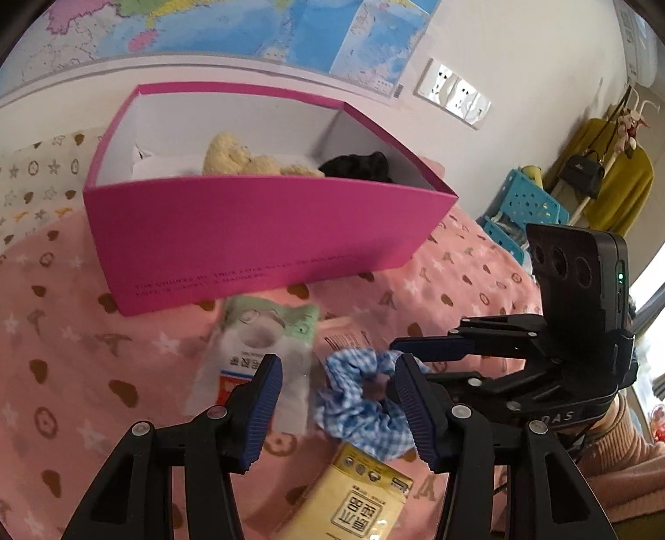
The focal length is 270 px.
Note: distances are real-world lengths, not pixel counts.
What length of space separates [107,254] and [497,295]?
431 millimetres

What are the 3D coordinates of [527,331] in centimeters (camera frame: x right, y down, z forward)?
(14.4, 4.2, 15.8)

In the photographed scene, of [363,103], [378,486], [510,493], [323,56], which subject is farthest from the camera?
[363,103]

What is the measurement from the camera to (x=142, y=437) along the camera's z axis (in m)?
0.055

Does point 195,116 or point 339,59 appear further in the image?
point 339,59

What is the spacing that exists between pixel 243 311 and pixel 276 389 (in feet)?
0.282

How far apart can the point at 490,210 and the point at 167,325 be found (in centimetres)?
103.2

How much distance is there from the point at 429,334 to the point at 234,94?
0.355 metres

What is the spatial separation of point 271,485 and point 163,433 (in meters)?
0.088

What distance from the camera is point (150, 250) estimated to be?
0.127 m

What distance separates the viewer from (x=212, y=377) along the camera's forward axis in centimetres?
14.9

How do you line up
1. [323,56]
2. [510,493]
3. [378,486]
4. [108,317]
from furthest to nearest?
[323,56] → [108,317] → [378,486] → [510,493]

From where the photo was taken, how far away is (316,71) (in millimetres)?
324

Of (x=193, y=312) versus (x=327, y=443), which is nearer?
(x=327, y=443)

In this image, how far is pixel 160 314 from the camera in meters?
0.165

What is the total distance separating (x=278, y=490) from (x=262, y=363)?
0.275 feet

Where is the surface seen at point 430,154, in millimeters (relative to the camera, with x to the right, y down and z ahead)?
(221, -268, 556)

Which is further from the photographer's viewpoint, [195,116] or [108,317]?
[195,116]

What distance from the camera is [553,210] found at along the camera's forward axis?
0.651 meters

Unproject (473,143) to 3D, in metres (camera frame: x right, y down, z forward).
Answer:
(0.355, -0.332, 0.575)

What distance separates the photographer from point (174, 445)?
0.195ft

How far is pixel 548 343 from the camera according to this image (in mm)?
136

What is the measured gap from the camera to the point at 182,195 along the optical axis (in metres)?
0.114
